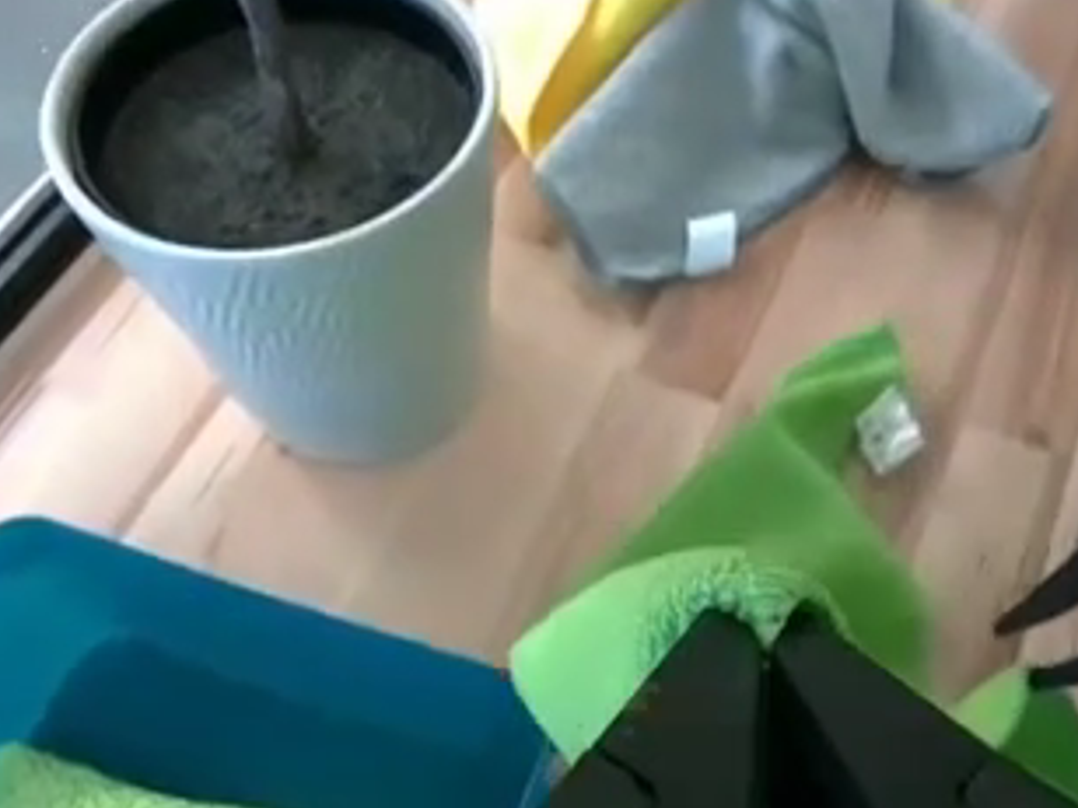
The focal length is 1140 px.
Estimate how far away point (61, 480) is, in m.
0.422
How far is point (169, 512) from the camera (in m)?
0.416
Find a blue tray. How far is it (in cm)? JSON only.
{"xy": [82, 652], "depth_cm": 38.6}
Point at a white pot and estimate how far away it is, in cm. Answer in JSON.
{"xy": [337, 320], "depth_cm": 33.4}
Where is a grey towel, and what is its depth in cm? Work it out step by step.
Pixel: (813, 57)
Edge pixels: (544, 188), (967, 21)
Size in the image = sqrt((967 - 544)^2 + (188 - 21)^2) = 455 px
Physical size: about 19.7 cm
Depth = focal length * physical size / size in the image = 1140 * 19.7 / 455 = 49.4 cm
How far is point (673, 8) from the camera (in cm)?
49.4
